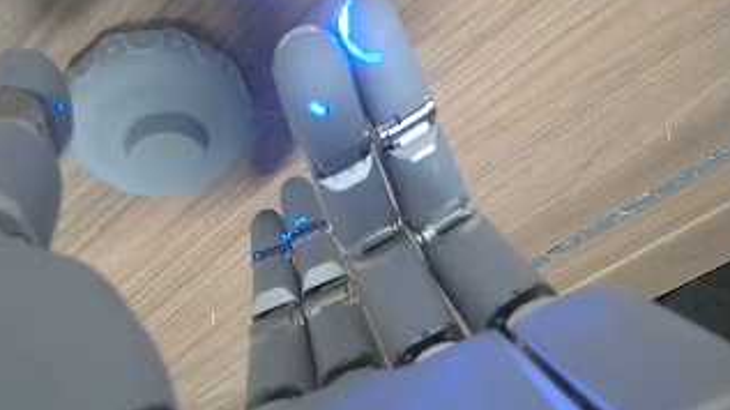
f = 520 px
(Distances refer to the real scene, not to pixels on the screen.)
point (551, 130) to point (176, 298) dist - 8.2 inches
estimated depth of point (203, 178) - 7.1 inches
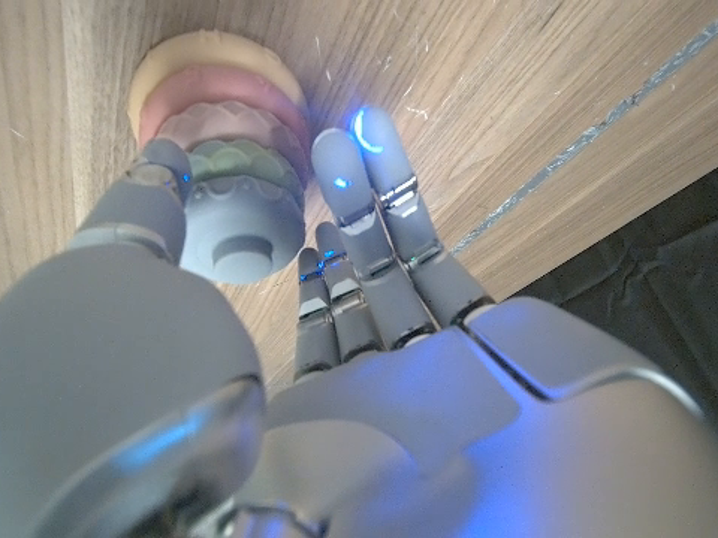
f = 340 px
point (356, 307) to point (504, 342) dist - 2.4 inches
estimated depth of point (320, 126) - 8.3 inches
